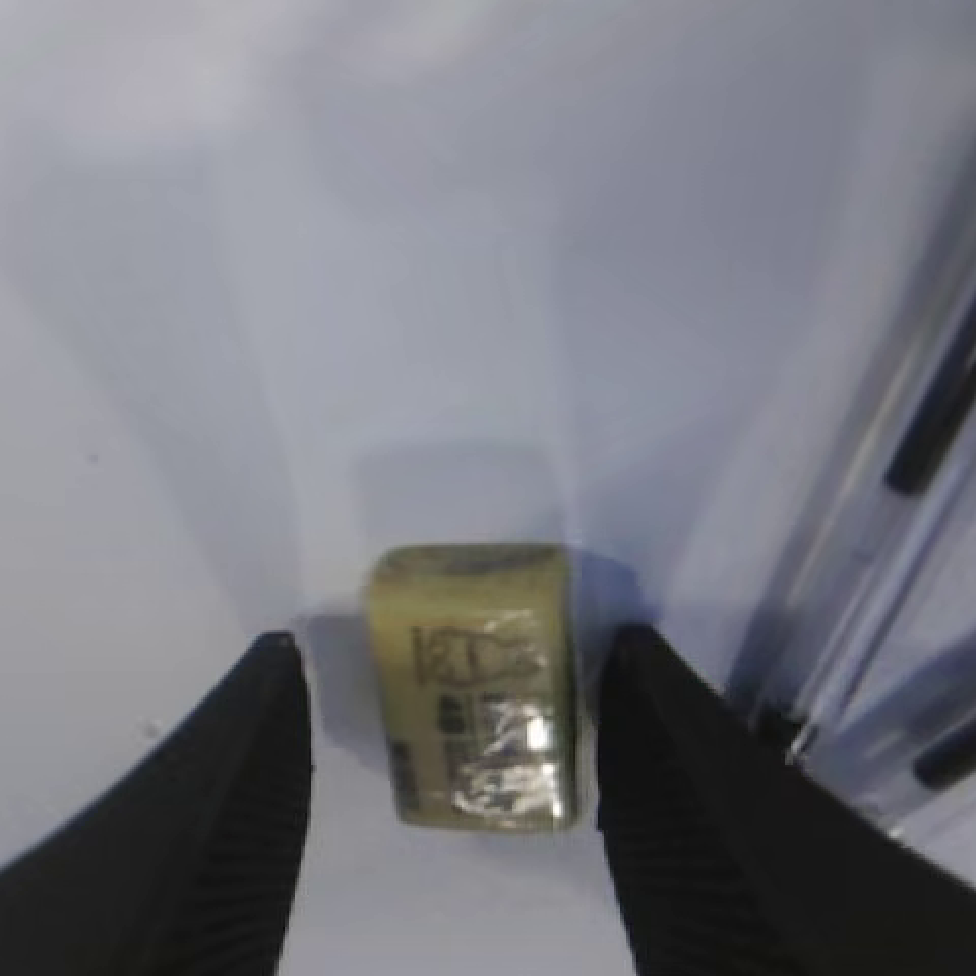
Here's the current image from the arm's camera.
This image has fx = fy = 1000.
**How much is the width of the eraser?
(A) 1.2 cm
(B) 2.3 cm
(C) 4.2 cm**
(B) 2.3 cm

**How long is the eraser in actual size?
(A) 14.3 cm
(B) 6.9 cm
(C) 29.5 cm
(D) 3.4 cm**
(D) 3.4 cm

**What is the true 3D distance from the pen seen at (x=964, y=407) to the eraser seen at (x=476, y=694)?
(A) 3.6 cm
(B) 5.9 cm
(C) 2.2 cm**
(B) 5.9 cm

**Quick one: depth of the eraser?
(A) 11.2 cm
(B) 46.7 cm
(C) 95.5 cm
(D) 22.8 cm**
(A) 11.2 cm

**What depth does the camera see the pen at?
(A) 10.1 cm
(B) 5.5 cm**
(A) 10.1 cm

